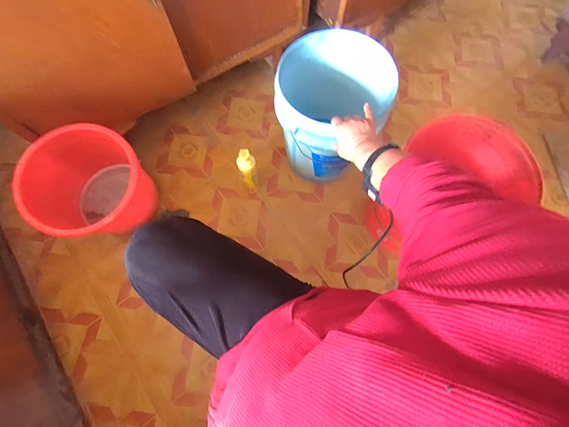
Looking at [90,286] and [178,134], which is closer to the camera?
[90,286]

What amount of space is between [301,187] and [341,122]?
17.12 inches

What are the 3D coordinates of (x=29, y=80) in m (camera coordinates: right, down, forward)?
(-0.602, -0.313, 0.633)

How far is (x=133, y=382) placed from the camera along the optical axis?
2.647 feet

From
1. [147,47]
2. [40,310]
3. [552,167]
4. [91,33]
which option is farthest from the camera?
[552,167]

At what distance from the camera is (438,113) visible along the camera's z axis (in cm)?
115.3

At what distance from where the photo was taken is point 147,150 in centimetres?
105.0

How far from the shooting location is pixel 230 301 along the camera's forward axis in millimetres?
453

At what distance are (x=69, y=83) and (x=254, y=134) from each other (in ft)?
1.965

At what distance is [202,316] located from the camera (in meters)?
0.450

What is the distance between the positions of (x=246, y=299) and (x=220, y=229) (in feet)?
1.774

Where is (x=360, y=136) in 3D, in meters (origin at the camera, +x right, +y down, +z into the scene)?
(0.164, -0.165, 0.576)

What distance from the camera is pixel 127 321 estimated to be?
88.2cm

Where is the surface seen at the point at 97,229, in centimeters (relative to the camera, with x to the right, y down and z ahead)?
(-50.1, 4.3, 71.9)

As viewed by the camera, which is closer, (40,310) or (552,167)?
(40,310)

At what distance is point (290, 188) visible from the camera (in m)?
1.029

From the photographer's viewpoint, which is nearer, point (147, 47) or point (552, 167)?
point (147, 47)

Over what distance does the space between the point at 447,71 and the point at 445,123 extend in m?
0.732

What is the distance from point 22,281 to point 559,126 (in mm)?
2118

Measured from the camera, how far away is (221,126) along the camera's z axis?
110.6cm

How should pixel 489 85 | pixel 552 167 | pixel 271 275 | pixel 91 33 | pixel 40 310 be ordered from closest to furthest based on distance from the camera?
1. pixel 271 275
2. pixel 91 33
3. pixel 40 310
4. pixel 552 167
5. pixel 489 85

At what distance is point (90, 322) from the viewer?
858 mm

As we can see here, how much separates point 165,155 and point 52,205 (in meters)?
0.406
